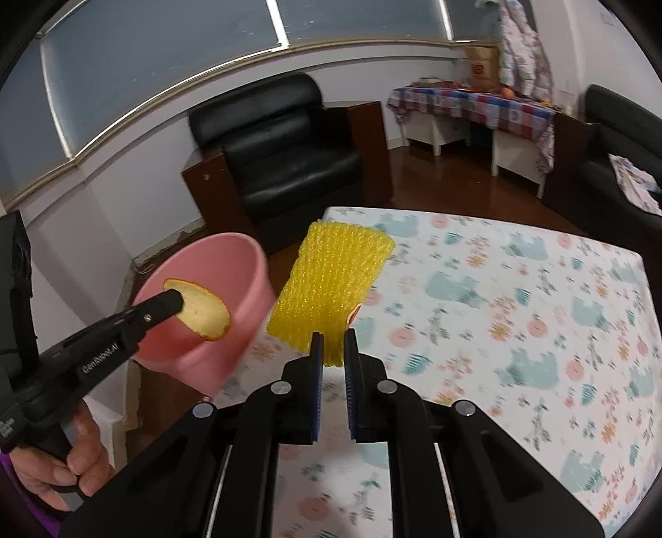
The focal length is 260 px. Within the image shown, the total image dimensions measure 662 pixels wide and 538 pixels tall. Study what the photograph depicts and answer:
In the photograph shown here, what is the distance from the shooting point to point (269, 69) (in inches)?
46.51

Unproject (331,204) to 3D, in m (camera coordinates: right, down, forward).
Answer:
(-0.002, -0.318, 1.155)

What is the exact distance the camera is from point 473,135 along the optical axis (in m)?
1.674

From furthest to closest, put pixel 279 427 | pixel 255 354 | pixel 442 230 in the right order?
1. pixel 442 230
2. pixel 255 354
3. pixel 279 427

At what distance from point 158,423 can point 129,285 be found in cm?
111.7

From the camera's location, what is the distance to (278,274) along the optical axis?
3.571 ft

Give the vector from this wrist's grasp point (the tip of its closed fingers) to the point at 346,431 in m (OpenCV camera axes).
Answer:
(0.010, 0.088, 0.044)

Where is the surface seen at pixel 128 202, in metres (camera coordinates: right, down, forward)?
(-1.388, -0.475, 1.273)

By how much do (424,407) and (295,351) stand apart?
185mm

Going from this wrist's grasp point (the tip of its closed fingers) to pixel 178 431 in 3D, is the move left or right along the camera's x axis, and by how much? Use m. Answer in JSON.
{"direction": "left", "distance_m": 0.045}

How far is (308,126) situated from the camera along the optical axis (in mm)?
1291

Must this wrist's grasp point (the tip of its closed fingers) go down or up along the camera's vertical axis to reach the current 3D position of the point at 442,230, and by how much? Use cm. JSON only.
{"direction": "up", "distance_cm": 9.0}

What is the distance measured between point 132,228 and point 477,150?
8.825ft

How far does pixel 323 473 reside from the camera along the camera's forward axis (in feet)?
0.488

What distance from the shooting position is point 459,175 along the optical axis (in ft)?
4.627

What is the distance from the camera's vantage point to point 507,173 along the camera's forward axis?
1.317 m

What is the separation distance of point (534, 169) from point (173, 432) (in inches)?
64.66

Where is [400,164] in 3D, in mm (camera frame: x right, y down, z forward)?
(495, -785, 1680)

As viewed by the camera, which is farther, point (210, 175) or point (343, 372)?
point (210, 175)

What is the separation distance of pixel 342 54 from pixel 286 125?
74.6cm

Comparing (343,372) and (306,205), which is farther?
(306,205)

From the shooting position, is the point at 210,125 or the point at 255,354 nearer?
the point at 255,354

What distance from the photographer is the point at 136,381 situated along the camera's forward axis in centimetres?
77.2

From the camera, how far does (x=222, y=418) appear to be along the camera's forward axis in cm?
6.5

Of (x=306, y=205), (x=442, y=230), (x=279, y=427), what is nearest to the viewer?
(x=279, y=427)

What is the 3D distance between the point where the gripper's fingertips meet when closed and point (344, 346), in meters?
0.023

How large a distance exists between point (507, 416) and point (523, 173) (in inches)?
61.17
